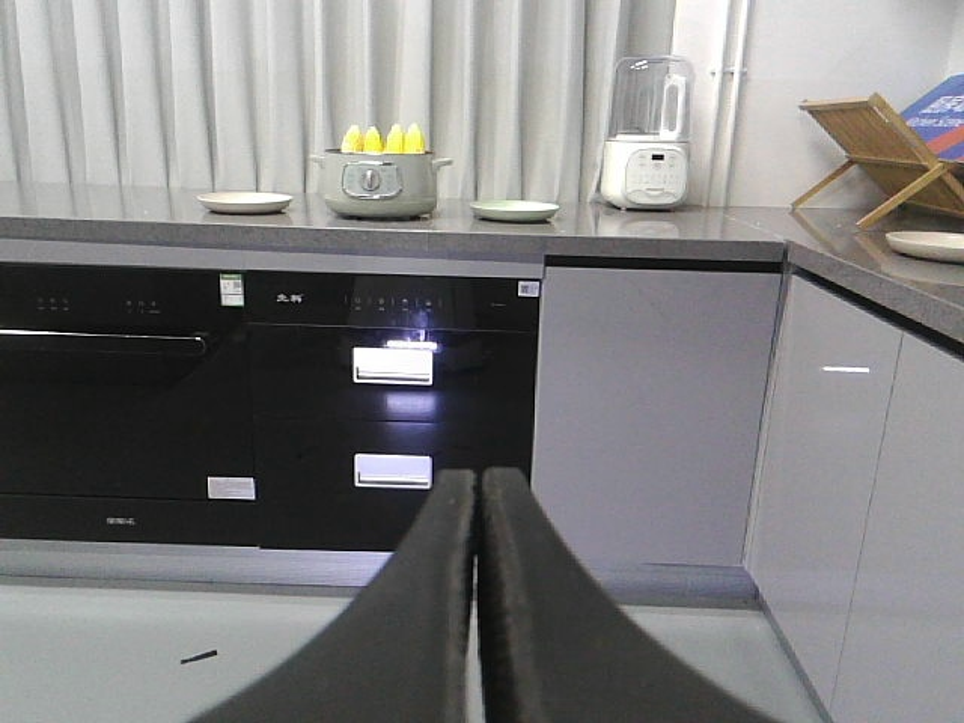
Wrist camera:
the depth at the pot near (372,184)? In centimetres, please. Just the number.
149.3
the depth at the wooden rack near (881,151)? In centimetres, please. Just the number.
170.5
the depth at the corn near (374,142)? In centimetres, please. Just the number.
165.8
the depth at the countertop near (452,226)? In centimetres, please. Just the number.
149.9
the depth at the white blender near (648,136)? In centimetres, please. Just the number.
183.7
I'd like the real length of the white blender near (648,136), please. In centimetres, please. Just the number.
35.9
